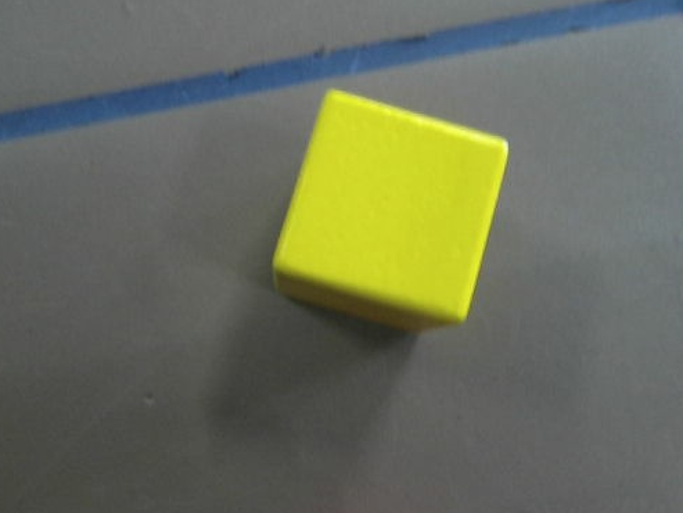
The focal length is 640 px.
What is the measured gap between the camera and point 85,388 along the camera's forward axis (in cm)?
19.5

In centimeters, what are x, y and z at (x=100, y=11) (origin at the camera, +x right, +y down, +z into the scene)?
(-8.0, -8.1, 21.5)

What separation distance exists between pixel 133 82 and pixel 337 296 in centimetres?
10.4

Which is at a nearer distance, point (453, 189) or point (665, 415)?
point (453, 189)

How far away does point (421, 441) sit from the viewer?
201mm

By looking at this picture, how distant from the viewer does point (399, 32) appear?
0.730 feet

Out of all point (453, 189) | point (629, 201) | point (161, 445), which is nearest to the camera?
point (453, 189)

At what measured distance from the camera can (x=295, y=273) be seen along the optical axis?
0.16 meters

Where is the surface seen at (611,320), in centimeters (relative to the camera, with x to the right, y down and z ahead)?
(8.7, 2.1, 21.2)

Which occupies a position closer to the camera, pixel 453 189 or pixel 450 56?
pixel 453 189

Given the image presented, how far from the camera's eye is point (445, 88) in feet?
0.72

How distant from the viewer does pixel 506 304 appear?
0.21 meters

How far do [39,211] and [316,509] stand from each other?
128 millimetres

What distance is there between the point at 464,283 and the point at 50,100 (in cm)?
14.6

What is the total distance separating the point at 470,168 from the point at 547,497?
0.356 feet

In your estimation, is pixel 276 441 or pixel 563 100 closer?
pixel 276 441

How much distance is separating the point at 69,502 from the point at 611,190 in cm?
19.9

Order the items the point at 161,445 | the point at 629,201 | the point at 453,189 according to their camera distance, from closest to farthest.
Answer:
1. the point at 453,189
2. the point at 161,445
3. the point at 629,201

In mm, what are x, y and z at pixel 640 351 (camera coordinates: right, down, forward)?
(97, 31, 211)

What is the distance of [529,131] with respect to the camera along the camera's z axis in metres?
0.22

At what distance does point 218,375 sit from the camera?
19.9cm

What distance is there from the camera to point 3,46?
21.0 cm

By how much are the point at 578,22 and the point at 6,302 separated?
21.1 cm
